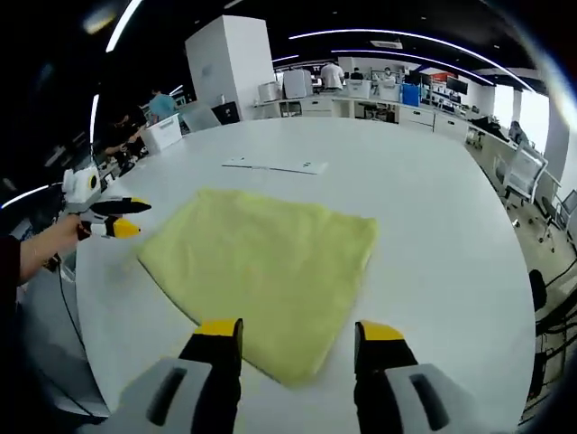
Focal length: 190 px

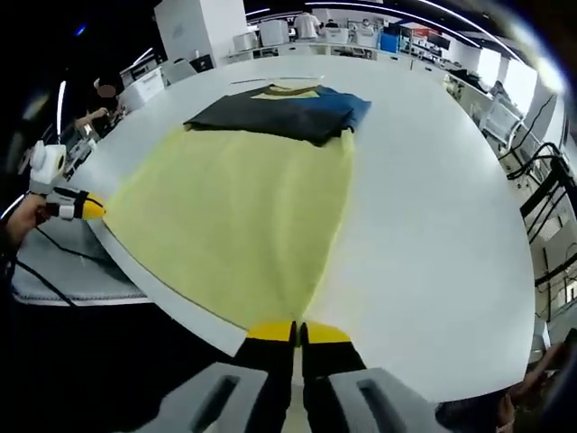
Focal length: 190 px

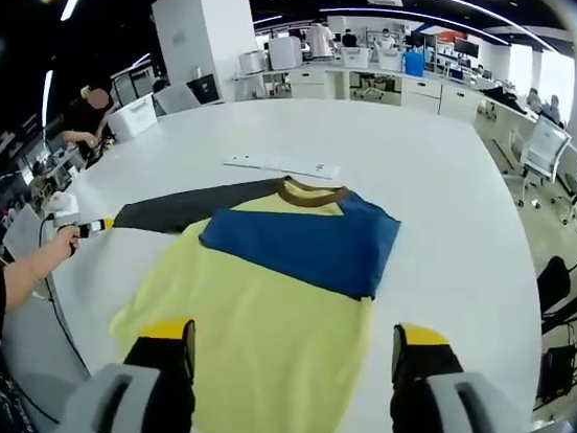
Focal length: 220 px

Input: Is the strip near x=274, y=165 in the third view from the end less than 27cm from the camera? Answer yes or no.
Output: no
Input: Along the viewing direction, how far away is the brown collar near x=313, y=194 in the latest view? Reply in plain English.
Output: I'd say 40.0cm.
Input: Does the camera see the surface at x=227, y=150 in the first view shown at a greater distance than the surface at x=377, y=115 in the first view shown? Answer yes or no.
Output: no
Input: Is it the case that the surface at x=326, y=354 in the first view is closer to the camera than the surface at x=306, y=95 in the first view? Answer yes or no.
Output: yes
